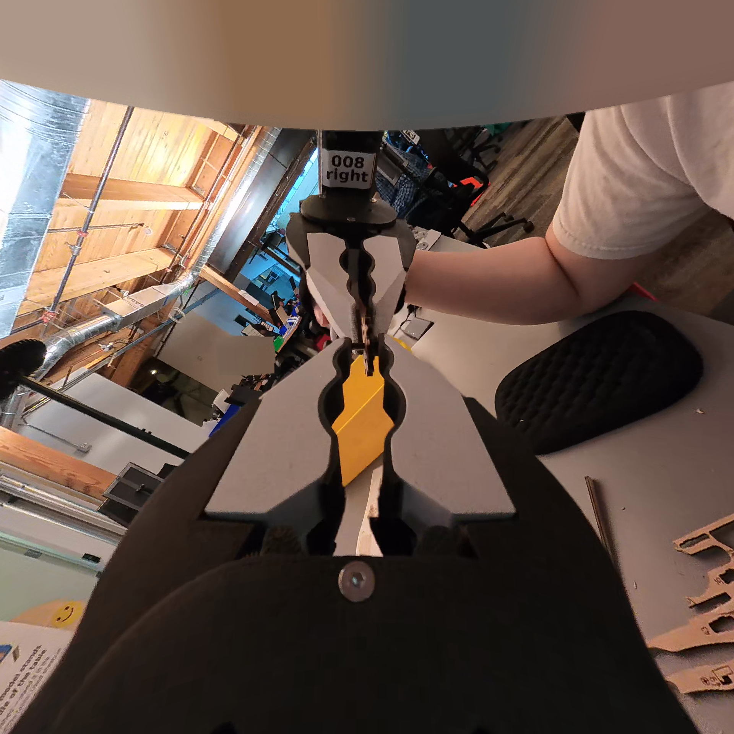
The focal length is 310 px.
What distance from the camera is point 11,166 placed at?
1.73m

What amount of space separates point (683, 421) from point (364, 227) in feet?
0.96

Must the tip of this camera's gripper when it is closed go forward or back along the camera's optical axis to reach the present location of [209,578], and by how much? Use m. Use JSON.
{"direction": "back", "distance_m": 0.102}

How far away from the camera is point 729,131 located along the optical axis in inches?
6.84

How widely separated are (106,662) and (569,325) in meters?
0.47

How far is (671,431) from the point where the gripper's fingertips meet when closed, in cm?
27.0

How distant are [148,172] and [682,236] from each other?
5.64 metres

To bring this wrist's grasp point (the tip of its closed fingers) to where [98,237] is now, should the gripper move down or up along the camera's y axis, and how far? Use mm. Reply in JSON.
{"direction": "up", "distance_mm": 1733}

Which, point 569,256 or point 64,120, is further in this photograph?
point 64,120

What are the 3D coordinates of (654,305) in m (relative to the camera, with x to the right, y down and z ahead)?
(0.297, -0.064, 0.318)

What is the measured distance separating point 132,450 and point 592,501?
5.93 meters

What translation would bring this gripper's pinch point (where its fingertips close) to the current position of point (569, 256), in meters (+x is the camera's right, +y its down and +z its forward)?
(0.212, -0.102, 0.170)

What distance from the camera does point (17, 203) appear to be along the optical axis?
6.084 feet

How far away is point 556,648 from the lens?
1.69 inches

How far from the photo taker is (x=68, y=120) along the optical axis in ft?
5.93

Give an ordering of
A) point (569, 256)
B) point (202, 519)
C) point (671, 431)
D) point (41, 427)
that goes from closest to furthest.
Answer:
point (202, 519) → point (671, 431) → point (569, 256) → point (41, 427)

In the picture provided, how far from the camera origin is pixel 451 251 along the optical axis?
3.341ft

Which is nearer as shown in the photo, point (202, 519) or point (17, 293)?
point (202, 519)

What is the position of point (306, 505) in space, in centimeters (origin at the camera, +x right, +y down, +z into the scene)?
(-1.4, 3.1, 6.9)

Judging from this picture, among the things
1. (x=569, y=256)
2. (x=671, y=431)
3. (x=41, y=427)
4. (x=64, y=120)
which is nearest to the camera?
(x=671, y=431)

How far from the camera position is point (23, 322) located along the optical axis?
3.41 metres

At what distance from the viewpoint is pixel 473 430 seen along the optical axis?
0.08 metres

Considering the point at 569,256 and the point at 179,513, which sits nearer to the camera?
the point at 179,513

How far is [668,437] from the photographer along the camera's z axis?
24.7cm

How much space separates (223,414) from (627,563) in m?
2.54

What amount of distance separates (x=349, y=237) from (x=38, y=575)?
4.57 metres

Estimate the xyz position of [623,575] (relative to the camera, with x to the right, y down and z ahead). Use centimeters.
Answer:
(18.4, 15.0, 22.1)
